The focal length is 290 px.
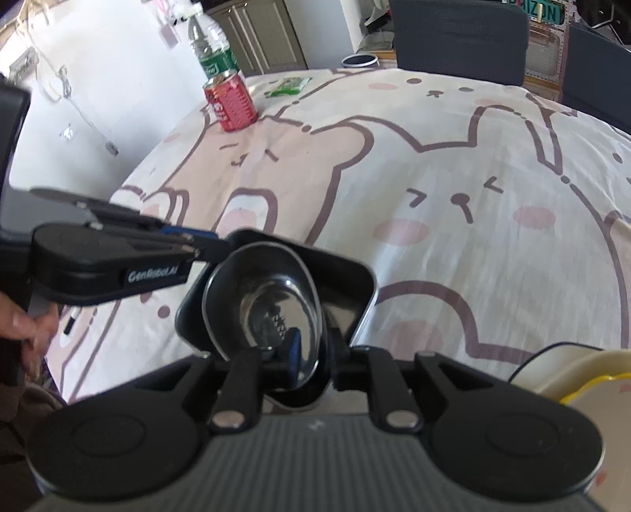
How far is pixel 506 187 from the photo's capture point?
0.805 feet

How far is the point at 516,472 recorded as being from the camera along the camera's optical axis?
0.033m

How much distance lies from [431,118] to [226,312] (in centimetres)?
34.2

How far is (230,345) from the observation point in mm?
193

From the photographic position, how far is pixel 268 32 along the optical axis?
1.716 meters

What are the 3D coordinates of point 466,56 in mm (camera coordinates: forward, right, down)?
(561, 423, -593)

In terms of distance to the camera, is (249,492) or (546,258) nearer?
(249,492)

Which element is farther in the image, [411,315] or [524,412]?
[411,315]

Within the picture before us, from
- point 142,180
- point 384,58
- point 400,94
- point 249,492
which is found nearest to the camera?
point 249,492

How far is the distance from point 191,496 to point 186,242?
152mm

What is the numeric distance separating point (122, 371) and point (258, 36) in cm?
253.6

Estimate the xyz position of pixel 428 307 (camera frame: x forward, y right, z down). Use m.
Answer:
(0.215, 0.090, 0.029)

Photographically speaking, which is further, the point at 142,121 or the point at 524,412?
the point at 142,121

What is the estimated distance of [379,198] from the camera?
28.1 centimetres

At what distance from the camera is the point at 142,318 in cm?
28.9

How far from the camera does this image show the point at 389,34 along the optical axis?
1.574m

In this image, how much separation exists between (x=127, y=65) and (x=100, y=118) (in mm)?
212

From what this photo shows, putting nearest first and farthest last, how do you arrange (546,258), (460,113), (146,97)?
(546,258), (460,113), (146,97)

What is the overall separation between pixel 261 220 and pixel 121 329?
21.7cm

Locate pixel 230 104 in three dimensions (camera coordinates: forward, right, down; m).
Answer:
(0.390, -0.130, -0.258)

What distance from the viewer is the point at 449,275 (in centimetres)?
22.2

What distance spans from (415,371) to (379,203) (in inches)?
8.72

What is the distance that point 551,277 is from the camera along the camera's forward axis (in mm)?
190
